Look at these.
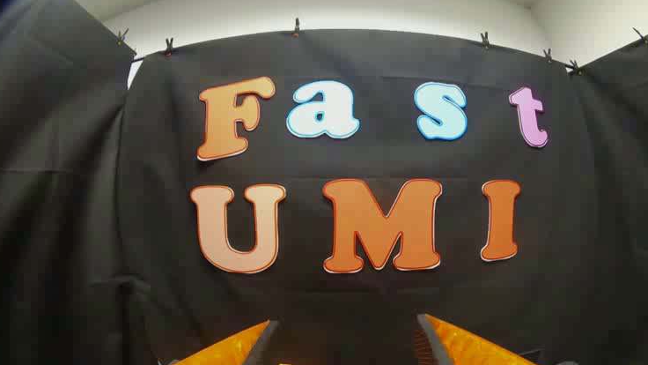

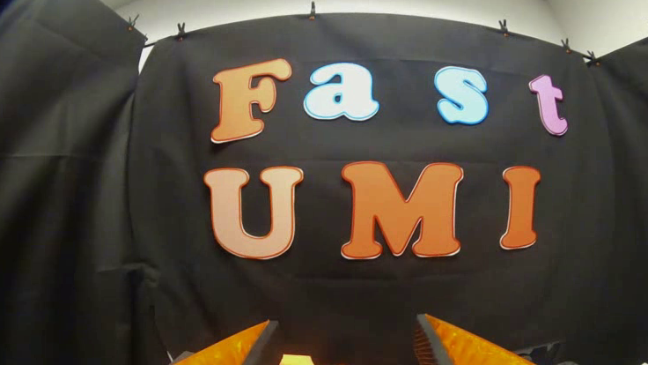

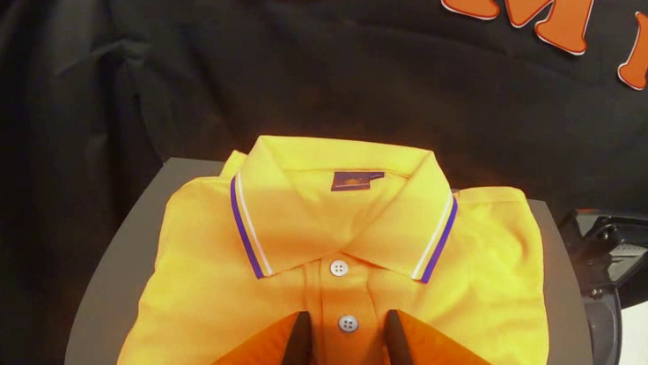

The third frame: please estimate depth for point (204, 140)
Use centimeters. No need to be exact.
78 cm
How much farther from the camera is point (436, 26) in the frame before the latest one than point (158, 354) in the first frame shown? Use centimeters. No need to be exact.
21 cm
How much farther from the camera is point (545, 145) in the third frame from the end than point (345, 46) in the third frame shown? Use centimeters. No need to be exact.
38 cm
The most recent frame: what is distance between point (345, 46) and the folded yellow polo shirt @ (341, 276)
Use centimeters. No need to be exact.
56 cm
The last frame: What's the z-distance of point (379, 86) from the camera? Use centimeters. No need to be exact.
61 cm
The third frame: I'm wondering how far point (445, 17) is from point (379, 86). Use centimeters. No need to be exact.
25 cm
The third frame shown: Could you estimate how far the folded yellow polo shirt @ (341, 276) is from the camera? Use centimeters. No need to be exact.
15 cm
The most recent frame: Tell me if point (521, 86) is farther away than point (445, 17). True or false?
True
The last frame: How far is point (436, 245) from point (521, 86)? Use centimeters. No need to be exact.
63 cm
